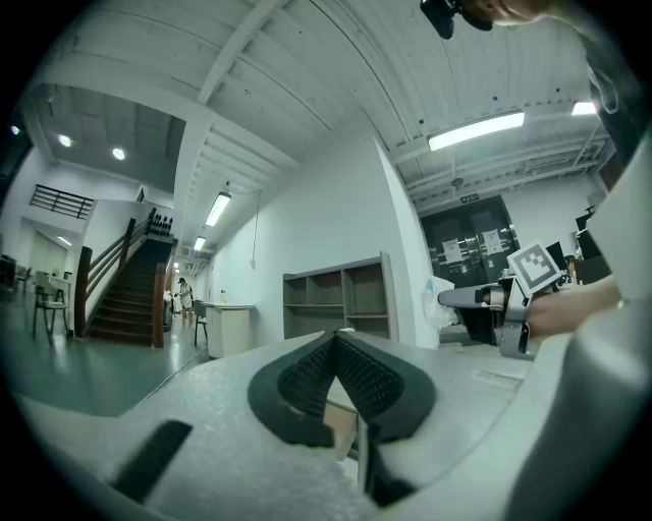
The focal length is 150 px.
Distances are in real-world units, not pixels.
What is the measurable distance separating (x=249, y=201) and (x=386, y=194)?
2.485 m

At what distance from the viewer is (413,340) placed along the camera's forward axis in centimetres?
68.3

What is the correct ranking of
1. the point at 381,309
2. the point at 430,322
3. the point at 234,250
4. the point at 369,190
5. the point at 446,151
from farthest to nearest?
the point at 234,250 → the point at 446,151 → the point at 369,190 → the point at 381,309 → the point at 430,322

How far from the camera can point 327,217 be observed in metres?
1.218

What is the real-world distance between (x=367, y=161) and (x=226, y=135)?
5.310 feet

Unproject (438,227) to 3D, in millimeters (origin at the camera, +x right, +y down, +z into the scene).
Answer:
(2275, -657, 2776)

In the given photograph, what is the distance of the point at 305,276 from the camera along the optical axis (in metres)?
1.090

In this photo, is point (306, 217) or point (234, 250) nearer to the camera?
point (306, 217)

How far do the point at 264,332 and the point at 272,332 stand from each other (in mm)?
184

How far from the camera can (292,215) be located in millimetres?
1539

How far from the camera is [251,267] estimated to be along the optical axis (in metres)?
2.001

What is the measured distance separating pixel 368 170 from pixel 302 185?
77.4 centimetres

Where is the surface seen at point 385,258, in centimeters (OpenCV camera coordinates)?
(29.2, 0.1, 77.0)

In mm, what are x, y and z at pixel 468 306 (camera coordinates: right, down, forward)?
(211, 73, 181)

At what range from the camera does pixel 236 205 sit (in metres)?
2.515

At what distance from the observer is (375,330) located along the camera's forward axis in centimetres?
82.8

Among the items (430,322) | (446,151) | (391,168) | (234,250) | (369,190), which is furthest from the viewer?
(234,250)

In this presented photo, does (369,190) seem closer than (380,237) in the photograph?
No

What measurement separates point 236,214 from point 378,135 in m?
2.836

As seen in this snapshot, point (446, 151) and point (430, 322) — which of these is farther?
point (446, 151)

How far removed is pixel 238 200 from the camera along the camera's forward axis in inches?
95.34

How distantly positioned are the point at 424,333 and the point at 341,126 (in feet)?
6.531

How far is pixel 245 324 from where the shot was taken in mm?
1369
